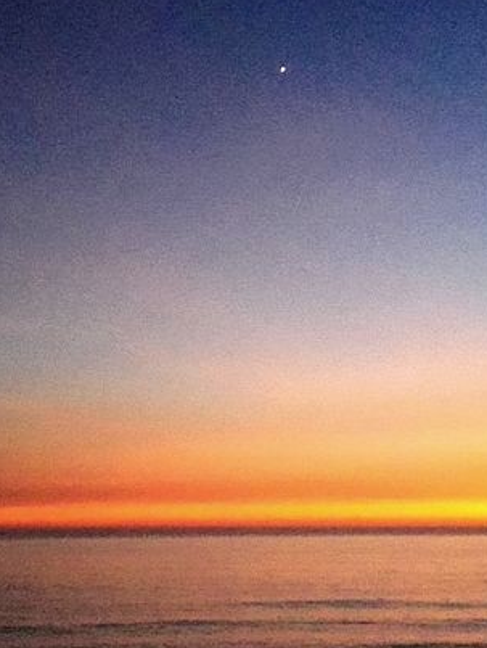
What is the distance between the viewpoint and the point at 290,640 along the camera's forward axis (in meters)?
67.5

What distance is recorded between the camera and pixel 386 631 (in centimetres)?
7362

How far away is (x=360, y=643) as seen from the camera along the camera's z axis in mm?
66495

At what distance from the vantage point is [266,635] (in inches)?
2758

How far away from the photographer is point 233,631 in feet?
239

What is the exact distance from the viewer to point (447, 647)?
64157mm

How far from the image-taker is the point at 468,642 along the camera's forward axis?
220 ft

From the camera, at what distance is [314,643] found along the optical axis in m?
66.0
